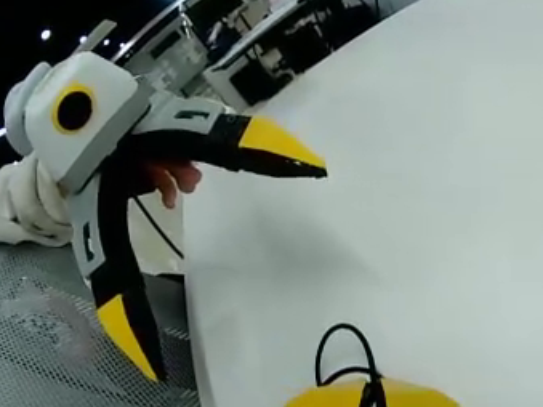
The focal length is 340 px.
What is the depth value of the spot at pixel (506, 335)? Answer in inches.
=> 4in.
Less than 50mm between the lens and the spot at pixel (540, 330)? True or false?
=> False.
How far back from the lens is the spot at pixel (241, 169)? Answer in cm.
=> 19cm.
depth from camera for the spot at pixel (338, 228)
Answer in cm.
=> 22cm.
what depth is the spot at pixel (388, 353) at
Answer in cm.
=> 13cm.
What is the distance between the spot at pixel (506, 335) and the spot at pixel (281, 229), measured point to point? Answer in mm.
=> 183mm.
